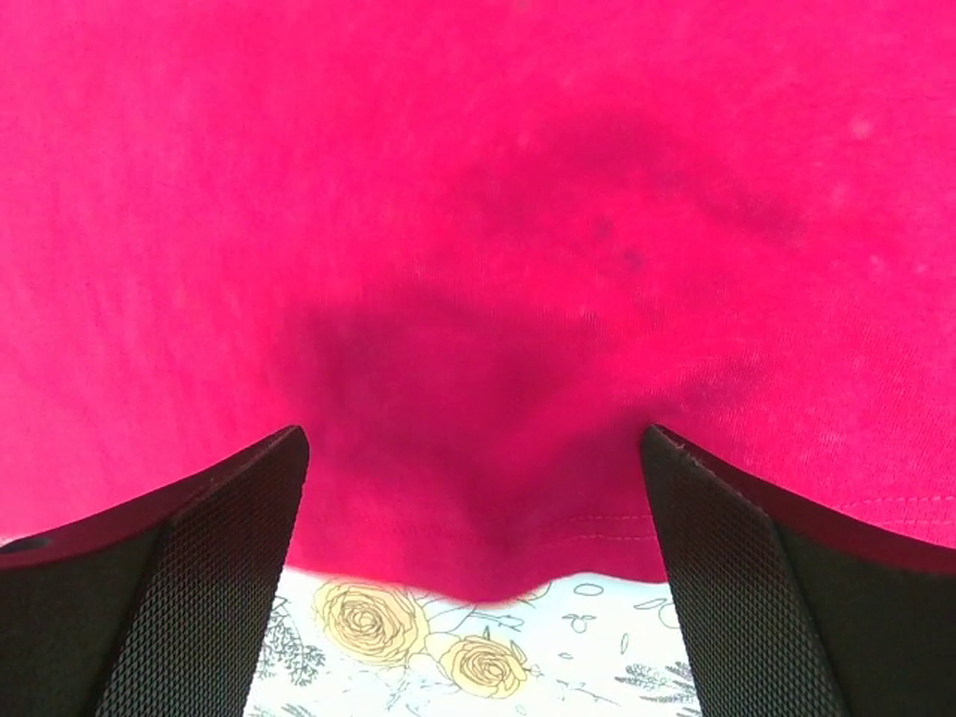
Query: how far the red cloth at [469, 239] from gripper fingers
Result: 5.0 cm
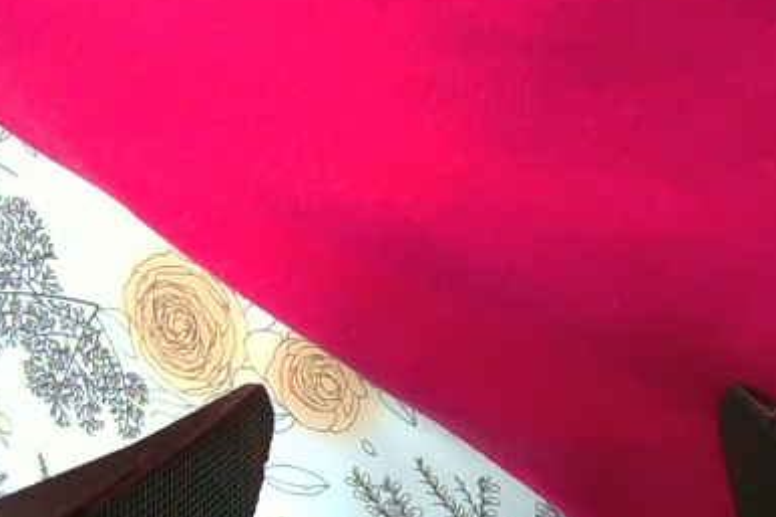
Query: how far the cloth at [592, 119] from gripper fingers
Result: 5.5 cm
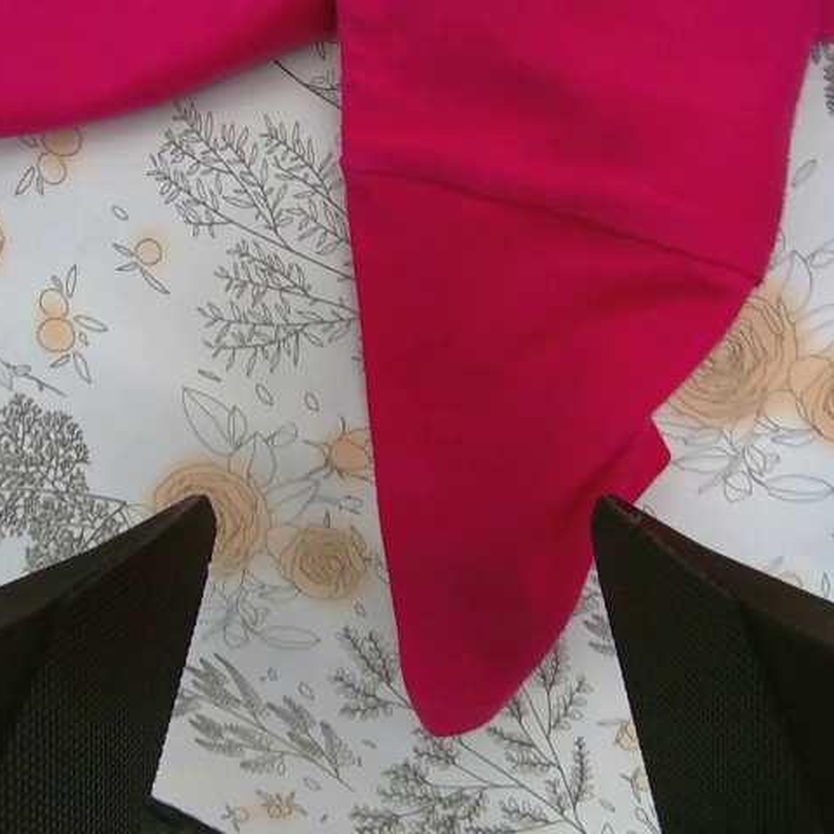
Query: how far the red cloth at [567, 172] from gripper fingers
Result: 8.8 cm
